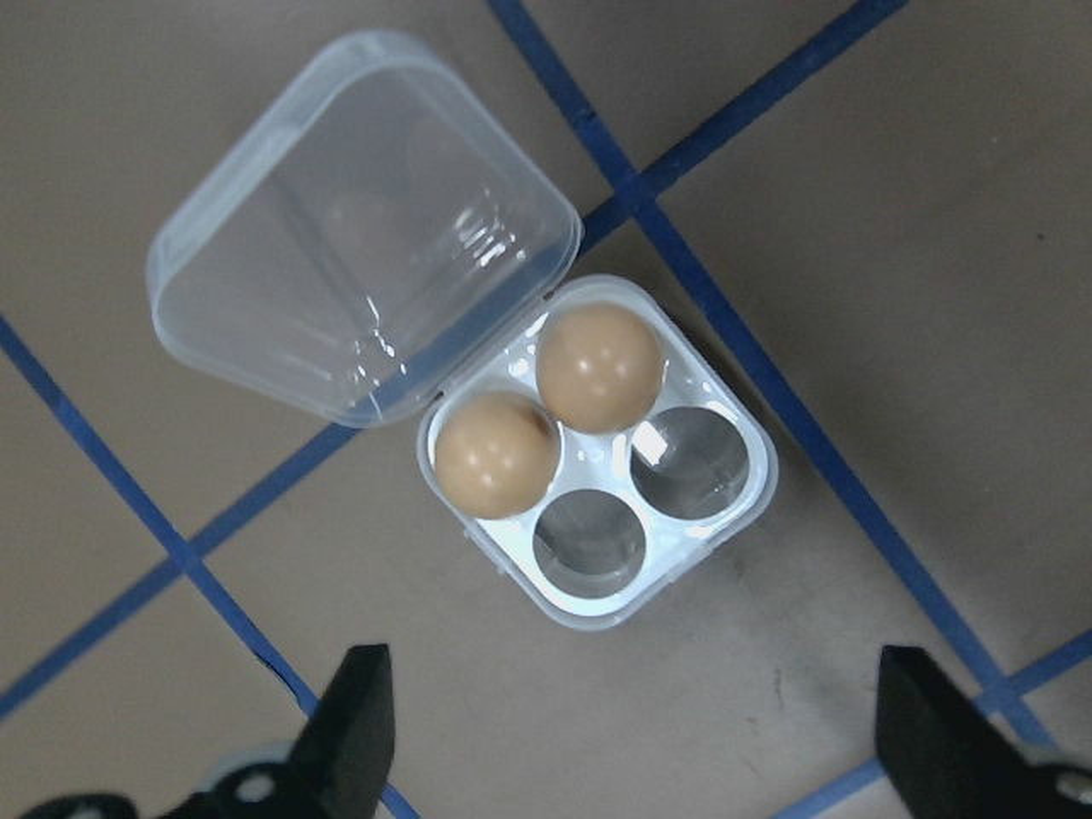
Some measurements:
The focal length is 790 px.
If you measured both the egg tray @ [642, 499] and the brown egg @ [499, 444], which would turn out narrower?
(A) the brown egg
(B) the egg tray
A
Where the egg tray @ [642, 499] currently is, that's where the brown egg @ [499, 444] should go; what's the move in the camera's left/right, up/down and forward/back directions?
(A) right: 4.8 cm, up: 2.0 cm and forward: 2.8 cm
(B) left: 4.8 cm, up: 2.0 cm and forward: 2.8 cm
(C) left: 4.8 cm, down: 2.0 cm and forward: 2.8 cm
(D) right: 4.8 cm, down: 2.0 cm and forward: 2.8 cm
D
